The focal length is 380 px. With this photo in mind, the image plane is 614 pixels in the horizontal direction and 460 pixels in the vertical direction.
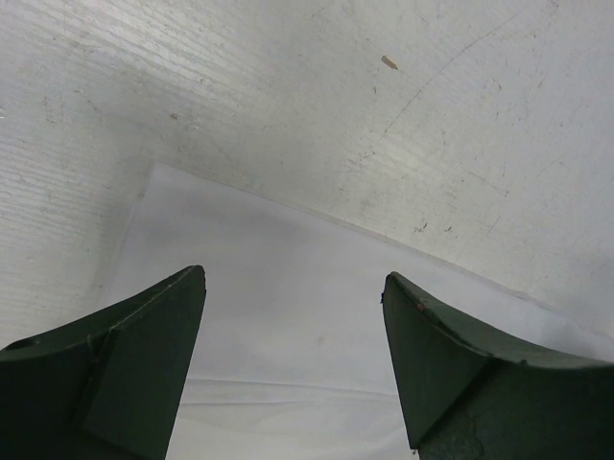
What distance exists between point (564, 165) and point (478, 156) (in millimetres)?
97

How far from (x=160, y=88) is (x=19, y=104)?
0.189 ft

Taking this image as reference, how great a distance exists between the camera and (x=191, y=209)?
201mm

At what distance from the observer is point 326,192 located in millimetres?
229

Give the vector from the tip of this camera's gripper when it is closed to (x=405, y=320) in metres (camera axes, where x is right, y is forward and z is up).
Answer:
(0.035, -0.035, -0.009)

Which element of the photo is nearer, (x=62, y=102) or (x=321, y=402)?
(x=62, y=102)

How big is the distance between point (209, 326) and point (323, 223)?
0.307 ft

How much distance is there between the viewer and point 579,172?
12.37 inches

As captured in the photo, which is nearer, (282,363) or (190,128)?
(190,128)

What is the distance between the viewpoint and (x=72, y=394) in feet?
0.221

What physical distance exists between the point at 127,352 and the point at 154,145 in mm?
123

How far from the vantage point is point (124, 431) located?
87 mm

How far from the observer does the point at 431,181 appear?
0.842ft

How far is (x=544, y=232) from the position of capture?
0.323 metres

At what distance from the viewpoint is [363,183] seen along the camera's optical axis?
23.6cm

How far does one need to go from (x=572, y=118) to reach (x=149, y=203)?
0.311 meters

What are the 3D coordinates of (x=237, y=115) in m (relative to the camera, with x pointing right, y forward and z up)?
(-0.035, 0.194, 0.061)

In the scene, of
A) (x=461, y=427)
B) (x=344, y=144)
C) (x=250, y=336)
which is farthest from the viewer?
(x=250, y=336)

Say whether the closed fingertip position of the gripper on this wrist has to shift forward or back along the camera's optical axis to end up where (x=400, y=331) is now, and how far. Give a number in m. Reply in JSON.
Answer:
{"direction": "back", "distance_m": 0.028}

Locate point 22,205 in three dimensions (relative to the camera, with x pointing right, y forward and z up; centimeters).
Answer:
(-12.9, 17.0, 1.3)

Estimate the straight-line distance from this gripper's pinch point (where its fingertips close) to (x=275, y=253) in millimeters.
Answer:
81

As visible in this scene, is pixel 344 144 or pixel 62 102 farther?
pixel 344 144

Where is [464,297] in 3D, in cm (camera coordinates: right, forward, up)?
(13.2, 31.1, -5.2)

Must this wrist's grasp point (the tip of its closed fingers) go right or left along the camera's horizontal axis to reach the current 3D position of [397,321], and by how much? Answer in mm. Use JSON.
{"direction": "right", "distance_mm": 36}

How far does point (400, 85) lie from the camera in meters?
0.223

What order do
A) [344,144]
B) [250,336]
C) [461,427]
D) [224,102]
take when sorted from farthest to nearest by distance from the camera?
1. [250,336]
2. [344,144]
3. [224,102]
4. [461,427]

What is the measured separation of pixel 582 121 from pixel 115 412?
0.360 meters
